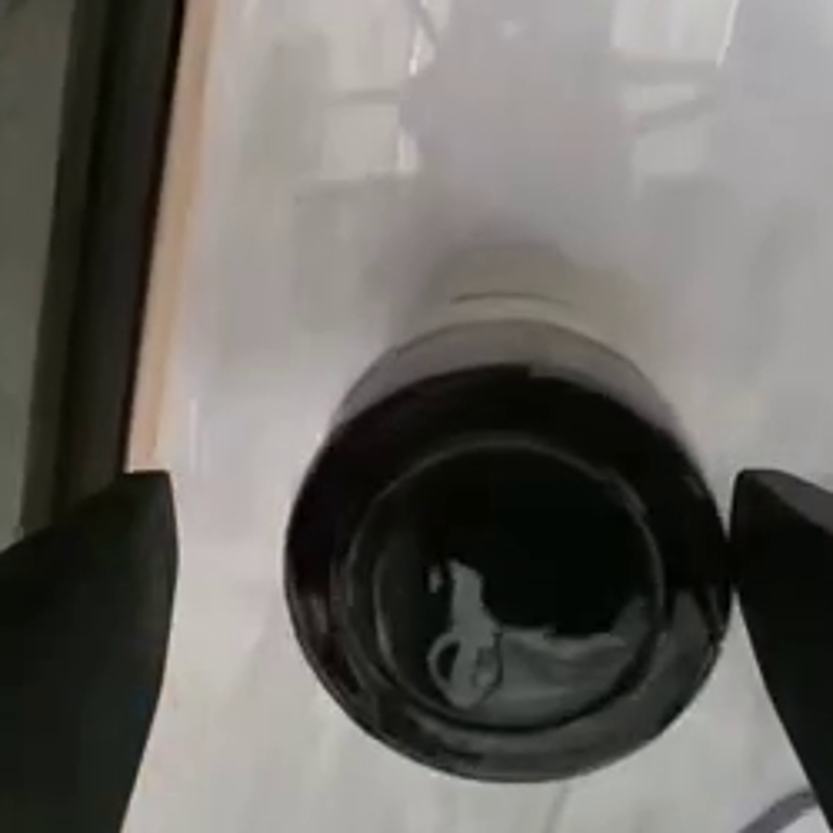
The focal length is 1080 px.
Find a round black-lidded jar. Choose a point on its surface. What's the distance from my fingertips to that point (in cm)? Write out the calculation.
Where the fingertips would meet: pixel (470, 515), depth ≈ 10.9 cm
Round black-lidded jar: pixel (501, 544), depth ≈ 10.5 cm
Forward = object depth − fingertip depth = 10.5 − 10.9 = -0.4 cm
Right of the fingertips ≈ 0.3 cm
Down from the fingertips ≈ 0.2 cm
Distance = √(forward² + right² + down²) = √((-0.4)² + 0.3² + 0.2²) = 0.5 cm
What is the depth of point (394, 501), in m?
0.106
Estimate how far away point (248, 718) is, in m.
0.236
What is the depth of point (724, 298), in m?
0.203
